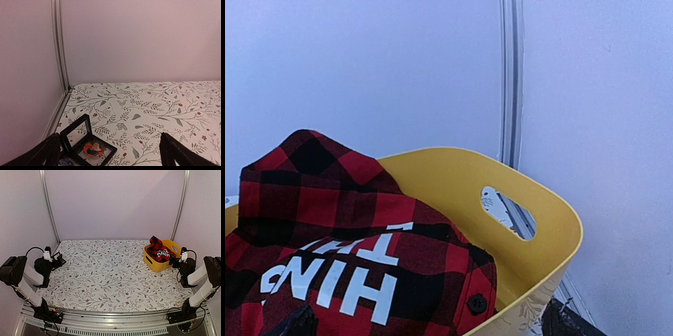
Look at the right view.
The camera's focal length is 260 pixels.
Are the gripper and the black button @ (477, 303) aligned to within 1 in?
No
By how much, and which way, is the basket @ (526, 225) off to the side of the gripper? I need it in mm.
Right: 138 mm
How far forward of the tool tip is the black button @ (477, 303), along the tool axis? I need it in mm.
48 mm
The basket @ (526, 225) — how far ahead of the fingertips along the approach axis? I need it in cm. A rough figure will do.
23 cm
